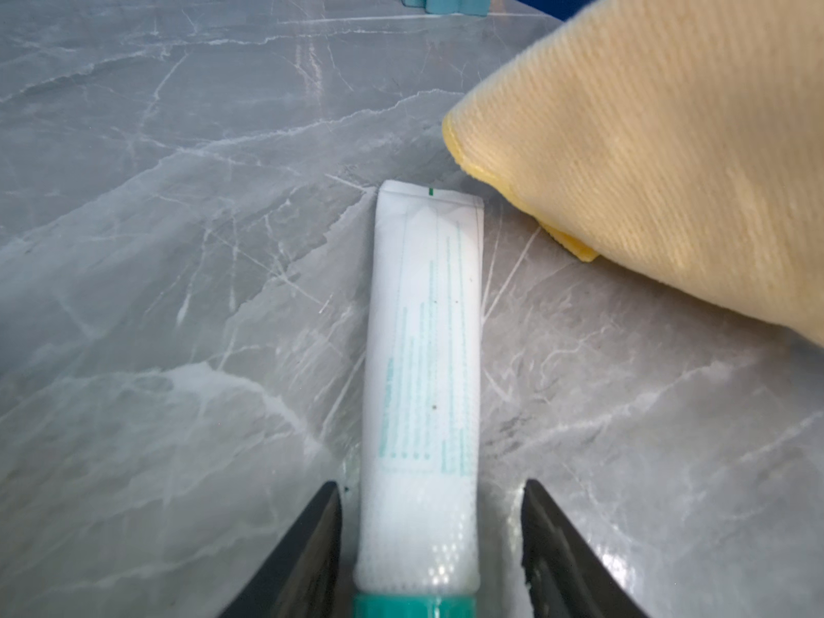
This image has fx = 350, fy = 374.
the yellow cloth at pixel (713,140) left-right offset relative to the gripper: 0.08 m to the right.
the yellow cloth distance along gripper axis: 0.04 m.
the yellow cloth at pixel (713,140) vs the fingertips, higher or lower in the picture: Higher.
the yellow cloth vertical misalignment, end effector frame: 0.08 m up.
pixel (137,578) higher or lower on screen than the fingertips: Lower.
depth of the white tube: 0.08 m.
